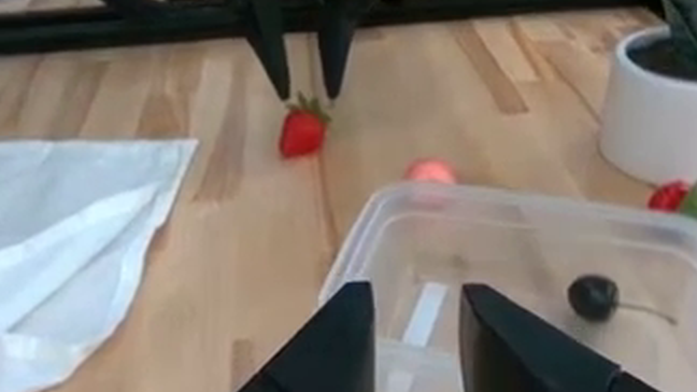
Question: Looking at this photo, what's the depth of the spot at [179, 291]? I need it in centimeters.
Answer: 39.4 cm.

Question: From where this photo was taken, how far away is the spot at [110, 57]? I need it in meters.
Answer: Maybe 0.672 m.

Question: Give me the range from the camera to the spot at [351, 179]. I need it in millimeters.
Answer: That's 480 mm.

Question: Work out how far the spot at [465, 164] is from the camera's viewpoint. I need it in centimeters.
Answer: Roughly 48.8 cm from the viewpoint.

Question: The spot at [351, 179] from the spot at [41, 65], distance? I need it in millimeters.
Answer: Around 359 mm, point to point.

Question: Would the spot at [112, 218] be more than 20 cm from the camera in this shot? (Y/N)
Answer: Y

